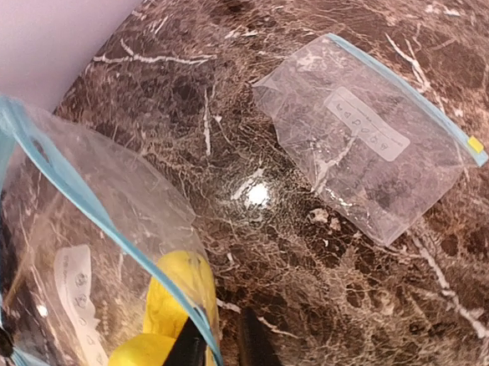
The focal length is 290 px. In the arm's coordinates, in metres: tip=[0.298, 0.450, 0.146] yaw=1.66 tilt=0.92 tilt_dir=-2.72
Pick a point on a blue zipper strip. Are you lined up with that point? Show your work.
Blue zipper strip: pixel (436, 114)
Where the gripper would land, going straight down: (291, 300)
Offset right in the image ≈ 0.149 m
Offset up in the image ≈ 0.134 m
Image right, in the arm's axes = (cos(yaw), sin(yaw)) = (cos(1.66), sin(1.66)) = (-0.089, 0.996)
Image up, in the arm's axes = (-sin(yaw), cos(yaw)) = (-0.996, -0.089)
Move = offset right × image right + offset up × image up = 0.149 × (-0.089, 0.996) + 0.134 × (-0.996, -0.089) = (-0.147, 0.136) m
Target = tip + move = (0.298, 0.450) + (-0.147, 0.136) = (0.151, 0.586) m
Distance to move = √((-0.147)² + 0.136²) = 0.200 m
Lined up (within 0.02 m)? 0.200 ≥ 0.02, so no
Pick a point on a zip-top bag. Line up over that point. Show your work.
Zip-top bag: pixel (85, 260)
Where the gripper would land, going straight down: (291, 300)
Offset right in the image ≈ -0.235 m
Offset up in the image ≈ 0.037 m
Image right, in the arm's axes = (cos(yaw), sin(yaw)) = (cos(1.66), sin(1.66)) = (-0.089, 0.996)
Image up, in the arm's axes = (-sin(yaw), cos(yaw)) = (-0.996, -0.089)
Move = offset right × image right + offset up × image up = -0.235 × (-0.089, 0.996) + 0.037 × (-0.996, -0.089) = (-0.016, -0.237) m
Target = tip + move = (0.298, 0.450) + (-0.016, -0.237) = (0.282, 0.213) m
Distance to move = √((-0.016)² + (-0.237)²) = 0.238 m
Already lined up (within 0.02 m)? 0.238 ≥ 0.02, so no
